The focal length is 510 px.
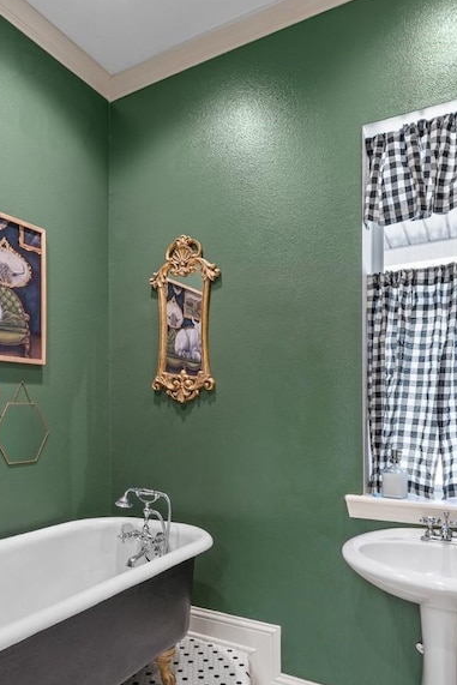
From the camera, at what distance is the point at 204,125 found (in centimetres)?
265

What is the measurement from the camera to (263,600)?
7.22ft

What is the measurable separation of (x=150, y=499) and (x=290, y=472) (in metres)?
0.80

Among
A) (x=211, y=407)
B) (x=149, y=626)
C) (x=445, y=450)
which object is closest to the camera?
(x=149, y=626)

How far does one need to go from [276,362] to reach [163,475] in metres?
0.83

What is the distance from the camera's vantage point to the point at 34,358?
2.32 metres

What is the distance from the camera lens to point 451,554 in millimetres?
1807

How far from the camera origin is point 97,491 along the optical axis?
262 cm

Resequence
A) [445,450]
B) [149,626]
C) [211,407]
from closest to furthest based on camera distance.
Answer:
1. [149,626]
2. [445,450]
3. [211,407]

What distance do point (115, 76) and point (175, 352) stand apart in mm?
1577

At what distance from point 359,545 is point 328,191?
1.47 m

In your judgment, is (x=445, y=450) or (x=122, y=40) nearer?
(x=445, y=450)

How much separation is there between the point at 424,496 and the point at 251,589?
2.87ft

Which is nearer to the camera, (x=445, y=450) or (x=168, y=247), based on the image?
(x=445, y=450)

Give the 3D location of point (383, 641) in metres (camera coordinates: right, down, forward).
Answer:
(0.62, 1.21, 1.96)

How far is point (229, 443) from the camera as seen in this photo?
7.82 feet

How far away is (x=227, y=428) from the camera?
240 cm

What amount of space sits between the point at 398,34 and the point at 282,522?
2.08 meters

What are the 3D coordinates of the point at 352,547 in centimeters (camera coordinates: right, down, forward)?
(43, 73, 175)

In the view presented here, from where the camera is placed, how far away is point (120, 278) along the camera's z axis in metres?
2.80

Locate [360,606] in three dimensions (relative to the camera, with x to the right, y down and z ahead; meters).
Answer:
(0.54, 1.10, 2.02)

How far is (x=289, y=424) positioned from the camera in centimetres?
226

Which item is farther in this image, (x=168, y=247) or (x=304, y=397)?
(x=168, y=247)
